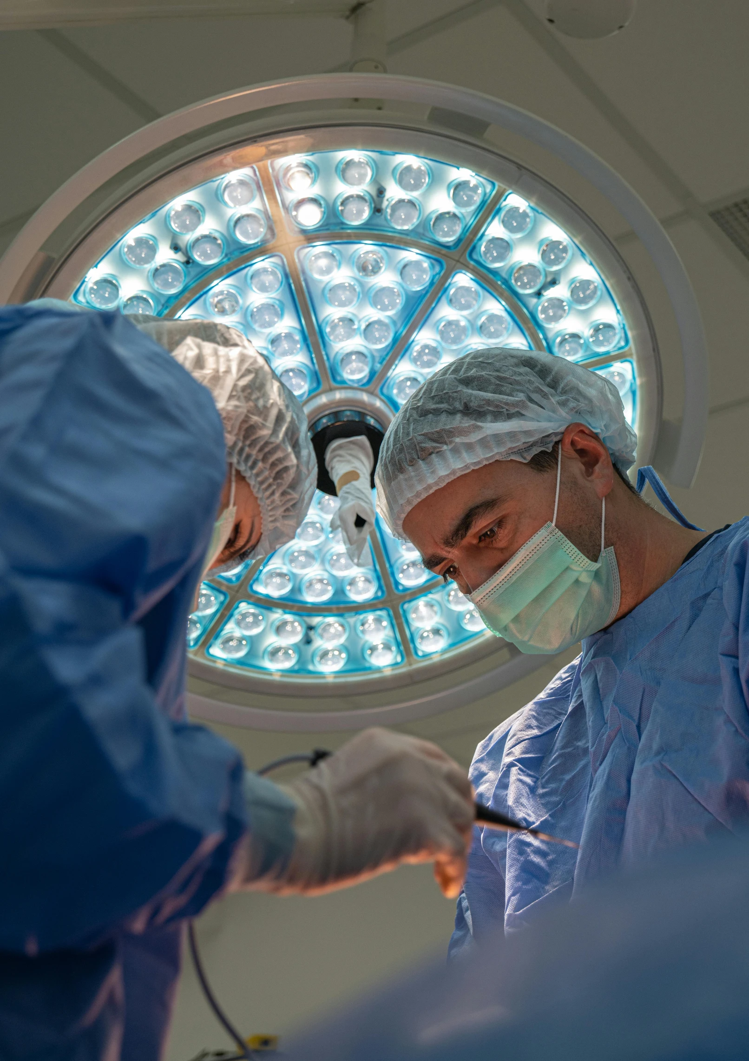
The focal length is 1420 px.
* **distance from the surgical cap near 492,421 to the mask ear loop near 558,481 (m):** 0.09
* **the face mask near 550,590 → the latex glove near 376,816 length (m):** 0.49
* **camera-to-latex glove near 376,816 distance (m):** 0.89
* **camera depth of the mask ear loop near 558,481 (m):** 1.36
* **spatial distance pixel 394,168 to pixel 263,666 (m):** 0.49
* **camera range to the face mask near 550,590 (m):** 1.33
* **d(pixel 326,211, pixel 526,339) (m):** 0.22
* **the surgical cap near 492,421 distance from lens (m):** 1.32
